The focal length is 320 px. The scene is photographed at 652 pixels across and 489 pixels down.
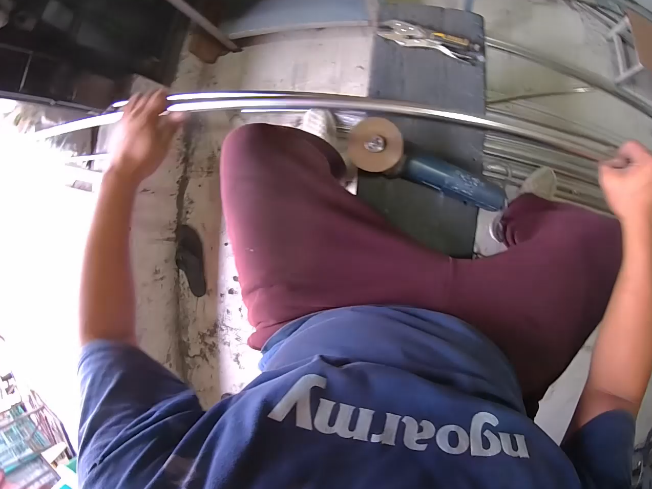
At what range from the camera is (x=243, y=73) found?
1.093 m

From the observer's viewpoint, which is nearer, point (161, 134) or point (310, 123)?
point (161, 134)

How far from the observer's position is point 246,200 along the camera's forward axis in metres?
0.469

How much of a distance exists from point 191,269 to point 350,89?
3.024 ft

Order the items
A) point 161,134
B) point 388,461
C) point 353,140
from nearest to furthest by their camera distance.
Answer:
1. point 388,461
2. point 161,134
3. point 353,140

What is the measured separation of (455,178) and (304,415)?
45.5cm

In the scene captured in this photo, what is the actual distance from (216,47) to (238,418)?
4.227 feet

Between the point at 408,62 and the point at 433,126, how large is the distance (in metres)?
0.152

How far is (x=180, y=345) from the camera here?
1.259 m

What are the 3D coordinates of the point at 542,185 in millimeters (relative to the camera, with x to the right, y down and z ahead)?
(688, -195, 824)

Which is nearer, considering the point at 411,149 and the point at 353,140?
the point at 353,140

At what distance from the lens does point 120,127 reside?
0.384 meters

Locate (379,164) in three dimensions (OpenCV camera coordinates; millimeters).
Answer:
(90, -135, 520)

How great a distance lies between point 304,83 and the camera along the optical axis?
3.367 ft

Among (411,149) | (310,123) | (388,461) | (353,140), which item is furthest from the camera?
(310,123)

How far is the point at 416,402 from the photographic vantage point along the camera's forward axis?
0.253 m

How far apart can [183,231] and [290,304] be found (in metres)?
0.948

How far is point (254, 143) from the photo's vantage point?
1.564 feet

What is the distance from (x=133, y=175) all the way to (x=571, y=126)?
1172mm

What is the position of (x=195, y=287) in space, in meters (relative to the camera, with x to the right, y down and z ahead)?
(-0.542, 0.176, 1.226)

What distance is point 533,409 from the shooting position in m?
0.386

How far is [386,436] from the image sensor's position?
23.0 centimetres
